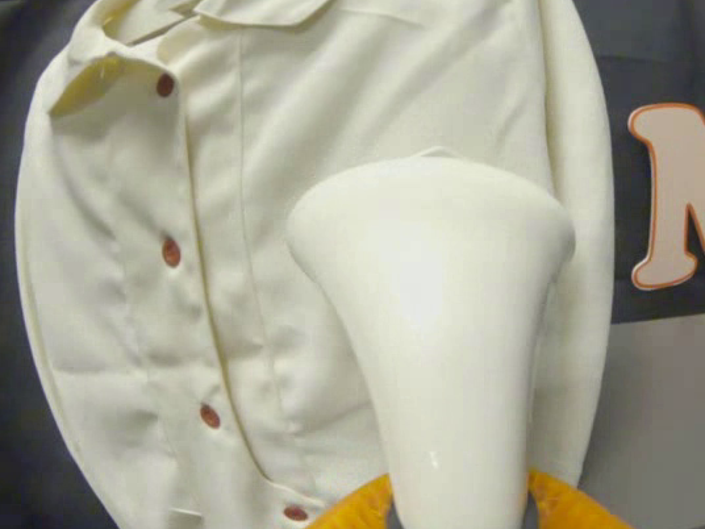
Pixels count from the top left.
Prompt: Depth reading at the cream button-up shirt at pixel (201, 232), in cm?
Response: About 20.3 centimetres.

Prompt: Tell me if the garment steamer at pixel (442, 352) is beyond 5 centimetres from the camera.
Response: Yes.

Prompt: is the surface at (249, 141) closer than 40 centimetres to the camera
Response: Yes.

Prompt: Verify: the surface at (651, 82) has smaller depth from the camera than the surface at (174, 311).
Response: No.

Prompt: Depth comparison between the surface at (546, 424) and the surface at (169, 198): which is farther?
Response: The surface at (169, 198).

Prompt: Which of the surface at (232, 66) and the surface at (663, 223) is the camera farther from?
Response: The surface at (663, 223).

